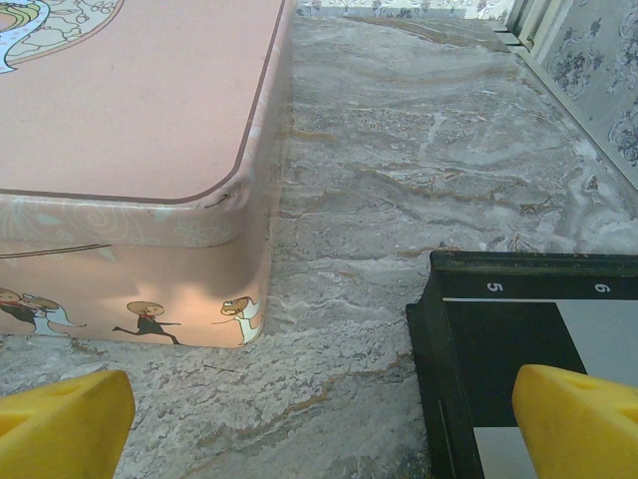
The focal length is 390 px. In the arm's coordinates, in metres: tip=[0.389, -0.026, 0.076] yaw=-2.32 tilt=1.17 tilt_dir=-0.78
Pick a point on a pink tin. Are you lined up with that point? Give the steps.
Pink tin: pixel (131, 111)
Where the gripper would land if lowered vertically: (315, 446)
Gap right in the image ≈ -0.058 m
Gap up in the image ≈ 0.068 m
Image right, in the arm's axes = (cos(yaw), sin(yaw)) = (cos(-2.32), sin(-2.32)) = (-0.681, -0.732)
Image up, in the arm's axes = (-sin(yaw), cos(yaw)) = (0.732, -0.681)
Move = gap right × image right + gap up × image up = -0.058 × (-0.681, -0.732) + 0.068 × (0.732, -0.681) = (0.089, -0.004) m
New position = tip + move = (0.389, -0.026) + (0.089, -0.004) = (0.478, -0.030) m
Distance to move = √(0.089² + (-0.004)²) = 0.089 m
Lined up (within 0.02 m)? 0.089 ≥ 0.02, so no
